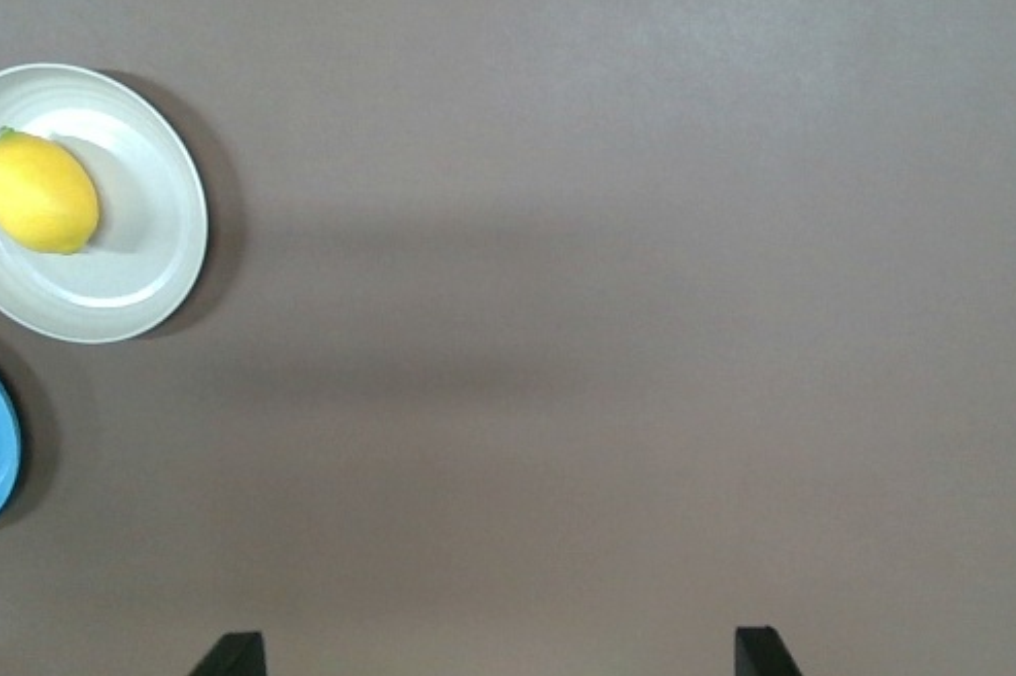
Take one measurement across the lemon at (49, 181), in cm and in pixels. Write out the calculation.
True span ≈ 6.8 cm
Endpoints: (3, 229), (75, 156)
Span in pixels = sqrt((75 - 3)^2 + (229 - 156)^2) = 103 px
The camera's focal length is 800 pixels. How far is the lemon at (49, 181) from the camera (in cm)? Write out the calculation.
Depth = focal length * true span / span in pixels = 800 * 6.8 / 103 = 52.8 cm
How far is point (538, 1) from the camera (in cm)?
53.3
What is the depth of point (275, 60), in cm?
55.2
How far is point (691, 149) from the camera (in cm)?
55.6
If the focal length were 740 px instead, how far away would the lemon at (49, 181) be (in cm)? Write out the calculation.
Depth = focal length * true span / span in pixels = 740 * 6.8 / 103 = 48.9 cm
